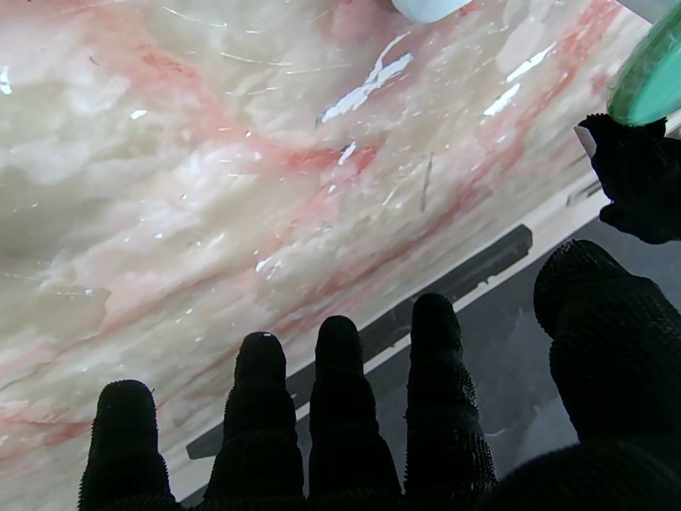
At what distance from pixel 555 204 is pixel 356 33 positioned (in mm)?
560

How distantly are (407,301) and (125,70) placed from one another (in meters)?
0.498

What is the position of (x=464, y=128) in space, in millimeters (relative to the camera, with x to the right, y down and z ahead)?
(97, -99, 300)

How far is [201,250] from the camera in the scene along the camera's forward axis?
22.6 centimetres

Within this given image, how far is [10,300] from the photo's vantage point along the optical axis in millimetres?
172

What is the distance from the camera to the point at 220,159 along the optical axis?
7.00 inches

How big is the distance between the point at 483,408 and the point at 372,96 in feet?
1.409

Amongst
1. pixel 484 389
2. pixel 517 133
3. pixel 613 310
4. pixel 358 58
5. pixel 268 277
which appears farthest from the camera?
pixel 484 389

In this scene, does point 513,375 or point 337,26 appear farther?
point 513,375

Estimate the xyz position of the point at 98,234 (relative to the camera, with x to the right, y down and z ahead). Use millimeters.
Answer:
(-106, -9, 172)

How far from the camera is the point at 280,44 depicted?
150 mm

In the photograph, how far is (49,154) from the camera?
0.132 meters

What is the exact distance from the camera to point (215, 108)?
155 millimetres

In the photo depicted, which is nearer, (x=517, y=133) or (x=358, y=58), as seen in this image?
(x=358, y=58)

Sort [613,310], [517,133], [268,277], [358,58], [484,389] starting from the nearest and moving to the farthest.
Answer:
[613,310] < [358,58] < [268,277] < [517,133] < [484,389]

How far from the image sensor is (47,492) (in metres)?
0.398

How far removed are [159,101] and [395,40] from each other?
0.110m

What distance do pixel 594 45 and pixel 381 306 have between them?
38.9 cm

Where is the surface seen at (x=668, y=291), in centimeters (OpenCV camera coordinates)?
(45.8, 5.0, 52.4)

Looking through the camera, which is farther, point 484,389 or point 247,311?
point 484,389

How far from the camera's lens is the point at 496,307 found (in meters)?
0.546

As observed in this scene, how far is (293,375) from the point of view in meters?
0.555

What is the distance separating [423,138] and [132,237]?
0.195 metres
